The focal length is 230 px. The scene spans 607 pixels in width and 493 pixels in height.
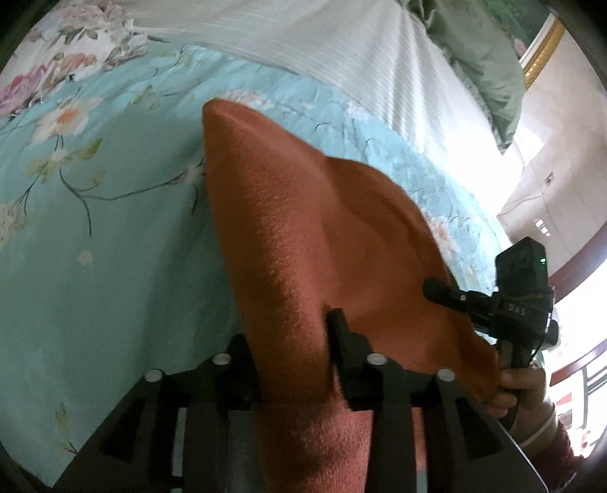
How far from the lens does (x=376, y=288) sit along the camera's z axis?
0.17 metres

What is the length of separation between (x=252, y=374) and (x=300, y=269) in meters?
0.05

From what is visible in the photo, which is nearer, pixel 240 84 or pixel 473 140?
pixel 240 84

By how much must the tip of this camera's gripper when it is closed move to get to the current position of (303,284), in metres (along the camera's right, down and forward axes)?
(0.002, -0.022, -0.026)

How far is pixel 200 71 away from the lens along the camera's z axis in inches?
9.75

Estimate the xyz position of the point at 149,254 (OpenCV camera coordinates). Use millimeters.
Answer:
(-96, 0, 128)

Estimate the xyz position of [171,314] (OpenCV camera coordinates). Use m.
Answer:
(-0.073, 0.034, 0.118)

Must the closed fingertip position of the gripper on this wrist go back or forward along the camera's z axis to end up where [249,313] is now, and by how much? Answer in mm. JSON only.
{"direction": "back", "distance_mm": 36}

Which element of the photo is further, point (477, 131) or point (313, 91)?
point (477, 131)

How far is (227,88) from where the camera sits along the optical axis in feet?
0.84

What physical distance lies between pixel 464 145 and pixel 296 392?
0.73 metres

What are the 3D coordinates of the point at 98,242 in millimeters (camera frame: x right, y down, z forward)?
(-131, -8, 112)

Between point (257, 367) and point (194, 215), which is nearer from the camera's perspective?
point (257, 367)

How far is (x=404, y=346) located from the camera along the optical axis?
0.482ft

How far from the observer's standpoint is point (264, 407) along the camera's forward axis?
81 mm

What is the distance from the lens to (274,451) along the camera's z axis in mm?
73

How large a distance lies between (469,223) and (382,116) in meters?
0.32

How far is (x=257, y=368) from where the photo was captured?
85mm

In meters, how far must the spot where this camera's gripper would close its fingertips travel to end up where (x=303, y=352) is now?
0.04

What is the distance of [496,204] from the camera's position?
2.281ft

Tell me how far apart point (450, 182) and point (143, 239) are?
0.67 metres

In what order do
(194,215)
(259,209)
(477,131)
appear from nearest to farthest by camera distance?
(259,209) < (194,215) < (477,131)

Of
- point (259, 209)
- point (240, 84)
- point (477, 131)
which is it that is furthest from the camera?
point (477, 131)

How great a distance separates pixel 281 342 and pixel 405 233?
0.539 feet

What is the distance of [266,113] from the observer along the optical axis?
269mm

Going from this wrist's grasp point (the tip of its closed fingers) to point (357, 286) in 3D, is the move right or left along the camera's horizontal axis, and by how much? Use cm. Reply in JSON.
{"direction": "right", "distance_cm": 4.1}

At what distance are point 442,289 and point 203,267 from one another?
7.52 inches
